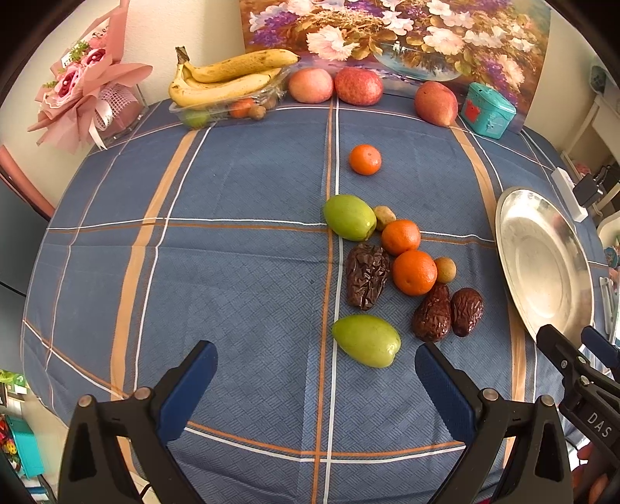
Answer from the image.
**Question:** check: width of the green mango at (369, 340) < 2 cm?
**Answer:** no

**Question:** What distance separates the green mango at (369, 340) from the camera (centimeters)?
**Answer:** Close to 15.6 cm.

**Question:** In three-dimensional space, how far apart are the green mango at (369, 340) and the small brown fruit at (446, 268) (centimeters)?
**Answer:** About 9.6 cm apart.

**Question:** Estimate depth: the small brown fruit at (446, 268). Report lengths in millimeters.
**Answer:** It's about 183 mm away.

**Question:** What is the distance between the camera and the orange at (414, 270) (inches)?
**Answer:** Somewhere near 6.9 in.

